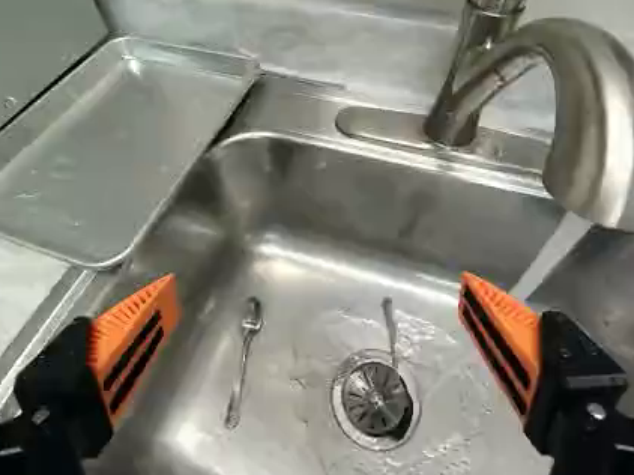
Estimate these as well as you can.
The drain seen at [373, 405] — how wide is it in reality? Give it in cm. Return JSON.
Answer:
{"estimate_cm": 10.6}
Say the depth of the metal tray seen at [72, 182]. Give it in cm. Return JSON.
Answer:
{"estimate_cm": 38.2}
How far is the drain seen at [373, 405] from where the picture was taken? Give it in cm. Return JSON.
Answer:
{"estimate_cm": 44.7}
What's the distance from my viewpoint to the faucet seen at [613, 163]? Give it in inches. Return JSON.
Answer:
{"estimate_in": 6.0}
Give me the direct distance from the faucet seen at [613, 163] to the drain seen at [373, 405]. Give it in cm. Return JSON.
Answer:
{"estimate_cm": 40.6}
